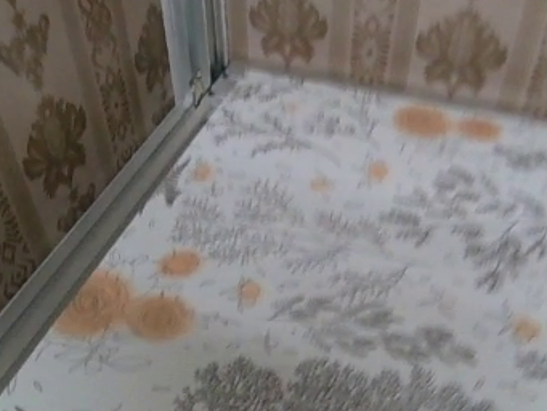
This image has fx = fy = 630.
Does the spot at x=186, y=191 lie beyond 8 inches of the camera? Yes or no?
yes
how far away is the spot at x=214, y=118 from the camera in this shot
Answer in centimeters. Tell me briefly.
Measured from the camera, the spot at x=214, y=118 is 46.9 centimeters away.
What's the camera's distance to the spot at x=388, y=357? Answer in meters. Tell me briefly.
The depth of the spot at x=388, y=357 is 0.316 meters.
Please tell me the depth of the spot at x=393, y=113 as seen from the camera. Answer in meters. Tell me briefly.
The spot at x=393, y=113 has a depth from the camera of 0.469 meters.
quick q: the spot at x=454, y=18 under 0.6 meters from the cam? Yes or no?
yes
